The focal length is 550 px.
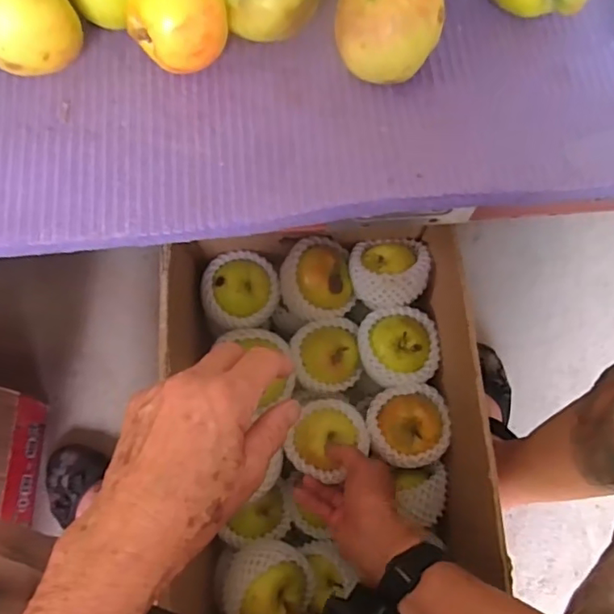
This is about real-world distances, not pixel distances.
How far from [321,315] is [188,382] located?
318 millimetres

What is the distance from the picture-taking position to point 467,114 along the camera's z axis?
345 millimetres

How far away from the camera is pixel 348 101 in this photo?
0.34m

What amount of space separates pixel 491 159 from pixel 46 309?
1.966 feet

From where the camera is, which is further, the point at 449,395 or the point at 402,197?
the point at 449,395

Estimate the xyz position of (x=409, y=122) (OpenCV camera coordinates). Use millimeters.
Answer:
(63, -112, 340)

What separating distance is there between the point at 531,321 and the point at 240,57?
1.845 ft

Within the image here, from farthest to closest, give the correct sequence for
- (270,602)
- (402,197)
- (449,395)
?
(449,395)
(270,602)
(402,197)

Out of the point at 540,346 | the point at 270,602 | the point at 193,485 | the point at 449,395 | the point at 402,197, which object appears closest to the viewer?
the point at 193,485

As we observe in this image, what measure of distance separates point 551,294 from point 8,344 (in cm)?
72.1

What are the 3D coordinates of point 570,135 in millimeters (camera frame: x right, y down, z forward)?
(158, -102, 331)

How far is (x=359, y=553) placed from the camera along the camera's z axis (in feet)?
1.41

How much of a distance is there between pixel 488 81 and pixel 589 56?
68mm

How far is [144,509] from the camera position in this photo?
0.24 metres

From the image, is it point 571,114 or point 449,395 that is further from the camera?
point 449,395

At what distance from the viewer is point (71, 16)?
32.2 centimetres

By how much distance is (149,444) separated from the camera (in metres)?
0.26

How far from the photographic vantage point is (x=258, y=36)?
1.101 ft

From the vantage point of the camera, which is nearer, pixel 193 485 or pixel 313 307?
pixel 193 485

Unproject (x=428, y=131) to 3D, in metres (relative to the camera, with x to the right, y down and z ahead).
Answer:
(0.074, -0.106, 0.338)

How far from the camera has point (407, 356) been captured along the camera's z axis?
555 mm

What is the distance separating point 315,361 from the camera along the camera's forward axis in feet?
1.85

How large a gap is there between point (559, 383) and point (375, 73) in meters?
0.54
